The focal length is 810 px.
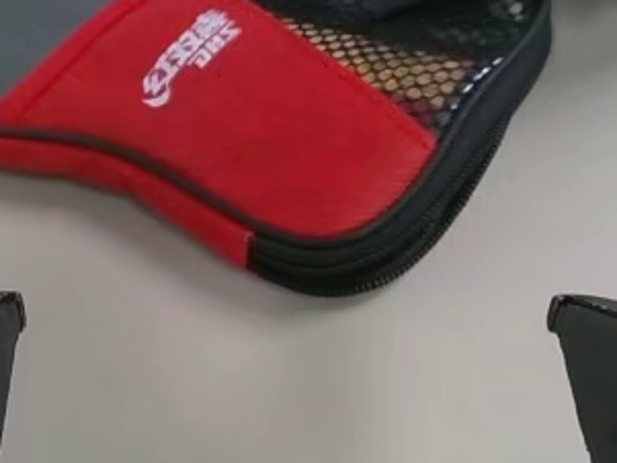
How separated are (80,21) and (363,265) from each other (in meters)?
0.12

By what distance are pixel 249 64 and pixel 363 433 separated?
107 mm

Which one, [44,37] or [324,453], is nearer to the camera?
[324,453]

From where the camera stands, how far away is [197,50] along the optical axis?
23.2cm

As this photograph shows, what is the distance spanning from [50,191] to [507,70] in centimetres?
13.2

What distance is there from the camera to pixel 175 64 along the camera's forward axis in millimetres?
230

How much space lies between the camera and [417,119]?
0.718 ft

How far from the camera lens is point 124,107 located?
0.734 feet

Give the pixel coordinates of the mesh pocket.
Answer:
[404, 68]

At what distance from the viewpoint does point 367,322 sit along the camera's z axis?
201 millimetres

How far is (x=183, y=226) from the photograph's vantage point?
21.1 cm

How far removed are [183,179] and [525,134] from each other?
3.81 inches

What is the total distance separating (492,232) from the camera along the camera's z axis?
0.22 meters

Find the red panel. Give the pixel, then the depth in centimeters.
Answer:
[203, 95], 22.4 centimeters

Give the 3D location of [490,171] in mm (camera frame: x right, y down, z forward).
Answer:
(49, -16, 228)

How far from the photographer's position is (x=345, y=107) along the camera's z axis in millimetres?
219

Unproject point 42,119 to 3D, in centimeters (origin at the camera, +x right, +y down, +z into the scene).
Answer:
(-7.6, -3.2, 22.4)
